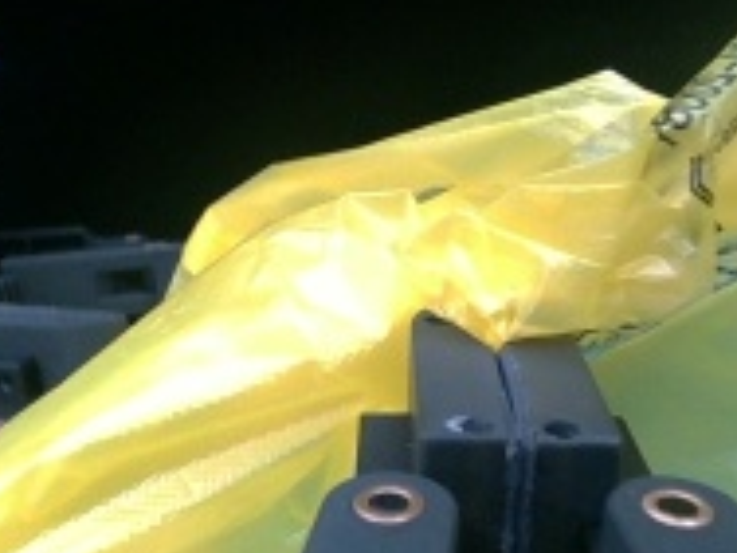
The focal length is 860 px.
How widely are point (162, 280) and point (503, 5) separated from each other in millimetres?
1053

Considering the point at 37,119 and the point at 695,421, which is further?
the point at 37,119

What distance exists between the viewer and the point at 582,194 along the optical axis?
128 mm

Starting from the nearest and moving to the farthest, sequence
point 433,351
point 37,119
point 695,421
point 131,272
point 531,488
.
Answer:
point 531,488
point 433,351
point 695,421
point 131,272
point 37,119

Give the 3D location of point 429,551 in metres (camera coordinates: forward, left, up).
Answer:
(0.071, -0.005, -0.023)

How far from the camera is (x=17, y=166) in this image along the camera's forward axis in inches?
40.67

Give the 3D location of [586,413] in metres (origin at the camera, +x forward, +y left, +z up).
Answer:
(0.089, -0.023, -0.015)

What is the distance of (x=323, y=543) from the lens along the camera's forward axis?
71 millimetres

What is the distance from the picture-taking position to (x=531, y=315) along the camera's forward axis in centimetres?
11.6

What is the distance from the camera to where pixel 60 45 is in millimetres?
994

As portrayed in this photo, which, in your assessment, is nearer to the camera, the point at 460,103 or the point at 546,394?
the point at 546,394

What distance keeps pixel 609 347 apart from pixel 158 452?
0.224 ft

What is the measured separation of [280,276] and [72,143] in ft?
3.247

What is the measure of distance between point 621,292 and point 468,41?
3.721 feet

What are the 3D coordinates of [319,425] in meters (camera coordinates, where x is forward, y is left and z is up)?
(0.124, 0.007, -0.022)

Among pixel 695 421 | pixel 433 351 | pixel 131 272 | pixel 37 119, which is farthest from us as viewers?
pixel 37 119

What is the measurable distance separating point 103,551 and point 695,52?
1.451 m

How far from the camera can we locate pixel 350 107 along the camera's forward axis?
117.6 centimetres

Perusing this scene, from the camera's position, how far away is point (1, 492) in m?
0.107

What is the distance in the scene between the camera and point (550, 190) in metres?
0.130

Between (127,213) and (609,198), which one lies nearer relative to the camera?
(609,198)

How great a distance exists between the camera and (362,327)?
0.122 meters
